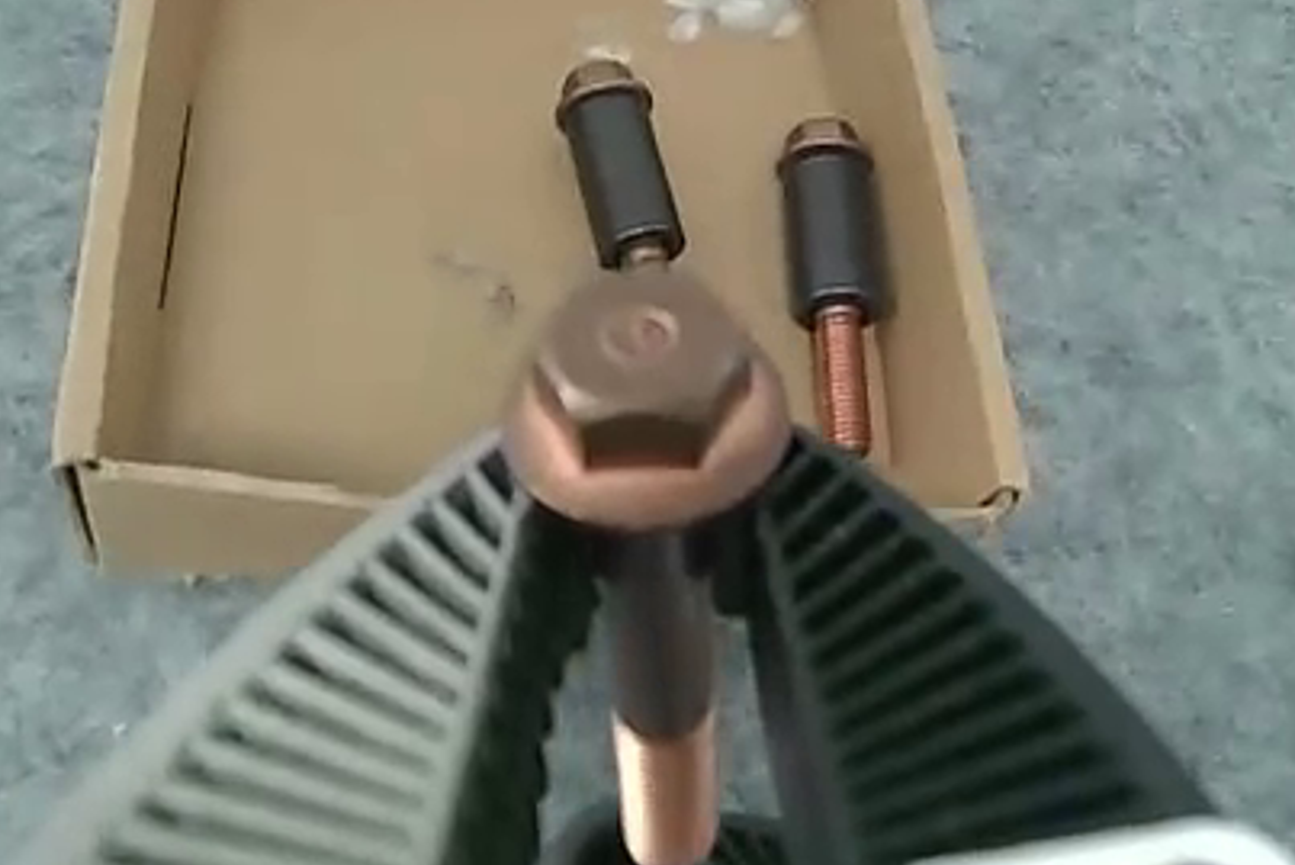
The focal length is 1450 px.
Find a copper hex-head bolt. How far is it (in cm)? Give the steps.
Pixel: (840, 281)
Edge pixels: (788, 292), (887, 279)
Size in the image = sqrt((887 - 788)**2 + (292 - 279)**2) = 100 px
True size ~ 2.0 cm
Distance from the camera = focal length * true size / size in the image = 1450 * 2.0 / 100 = 29.0 cm
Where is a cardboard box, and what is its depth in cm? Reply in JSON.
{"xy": [339, 229], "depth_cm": 28.8}
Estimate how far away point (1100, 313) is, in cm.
32.2
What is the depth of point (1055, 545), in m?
0.288
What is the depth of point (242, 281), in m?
0.277
